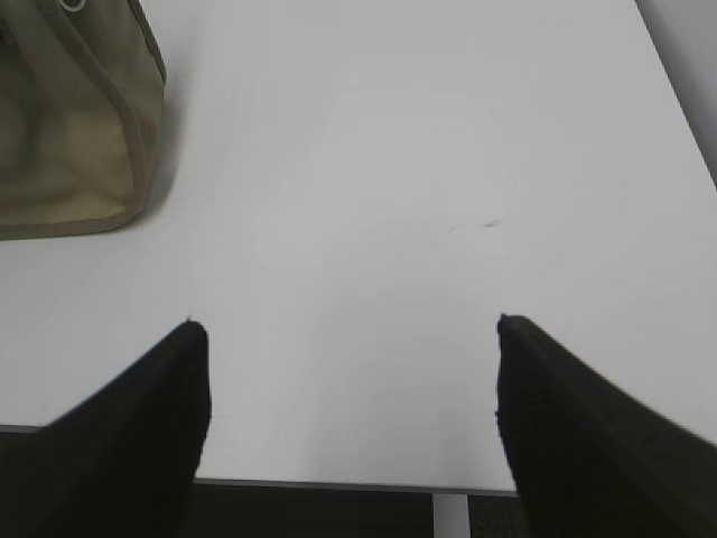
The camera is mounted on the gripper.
### Estimate the camera's range to the spot at (x=39, y=424).
A) 56.2 inches B) 26.5 inches C) 119.1 inches D) 12.5 inches
D

### the camera and the spot at (x=175, y=126) less than 40 inches apart?
A) No B) Yes
B

### Distance from camera: which is greater, the spot at (x=530, y=109) or the spot at (x=85, y=268)?
A) the spot at (x=530, y=109) B) the spot at (x=85, y=268)
A

### quick q: the spot at (x=156, y=321) under 25 inches from the cam?
A) Yes B) No
A

